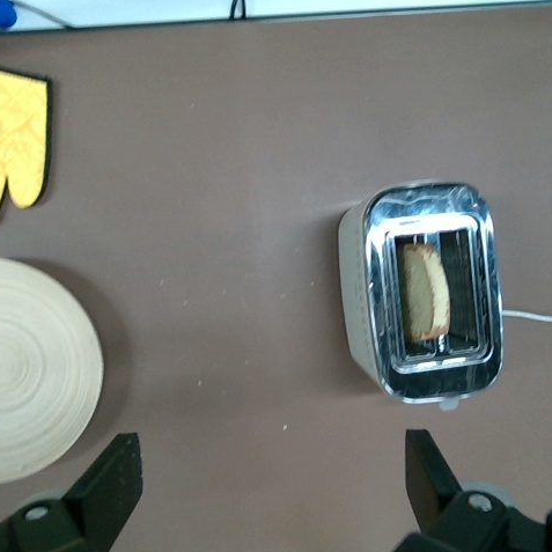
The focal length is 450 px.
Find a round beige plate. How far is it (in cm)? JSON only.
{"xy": [16, 358], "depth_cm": 62.6}
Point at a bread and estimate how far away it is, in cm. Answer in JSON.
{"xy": [422, 280], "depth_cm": 47.3}
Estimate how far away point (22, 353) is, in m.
0.626
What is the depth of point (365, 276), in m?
0.501
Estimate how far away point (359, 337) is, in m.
0.570
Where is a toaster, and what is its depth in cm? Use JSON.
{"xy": [451, 366], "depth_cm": 50.3}
